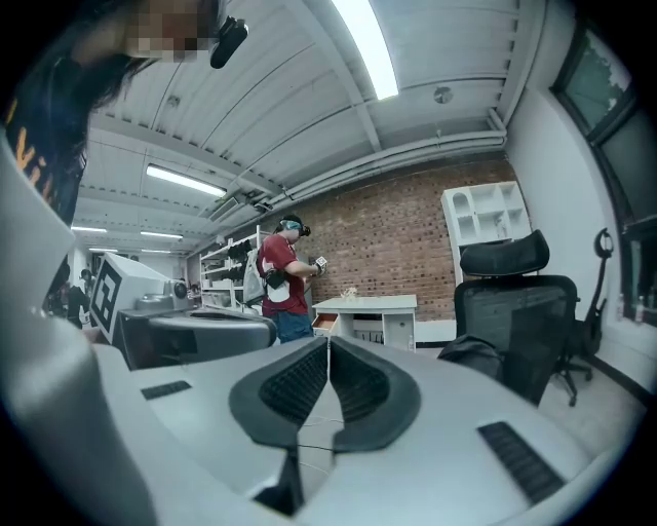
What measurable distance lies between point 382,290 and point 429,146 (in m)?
1.930

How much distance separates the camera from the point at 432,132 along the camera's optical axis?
4.898ft

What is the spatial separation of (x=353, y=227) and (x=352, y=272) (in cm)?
66.2

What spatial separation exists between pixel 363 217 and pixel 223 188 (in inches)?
83.66

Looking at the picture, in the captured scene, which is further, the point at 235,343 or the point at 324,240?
the point at 324,240

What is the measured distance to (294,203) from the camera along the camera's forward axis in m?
2.802

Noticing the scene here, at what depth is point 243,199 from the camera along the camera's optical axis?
2.621 meters

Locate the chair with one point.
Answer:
[519, 308]

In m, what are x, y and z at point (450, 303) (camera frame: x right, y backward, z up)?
(1.487, -1.582, -0.532)

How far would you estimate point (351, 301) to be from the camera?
6.108ft

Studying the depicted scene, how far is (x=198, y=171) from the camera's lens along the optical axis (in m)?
1.756

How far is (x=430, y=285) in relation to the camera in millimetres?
1711

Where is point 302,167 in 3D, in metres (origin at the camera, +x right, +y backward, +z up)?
(-0.424, -2.239, 1.472)

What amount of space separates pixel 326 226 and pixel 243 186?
5.576 feet

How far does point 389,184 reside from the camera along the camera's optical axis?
1976 mm

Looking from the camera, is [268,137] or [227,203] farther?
[227,203]

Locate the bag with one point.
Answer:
(473, 355)

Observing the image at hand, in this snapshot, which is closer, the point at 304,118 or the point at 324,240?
the point at 304,118

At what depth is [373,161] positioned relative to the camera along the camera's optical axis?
1775 mm
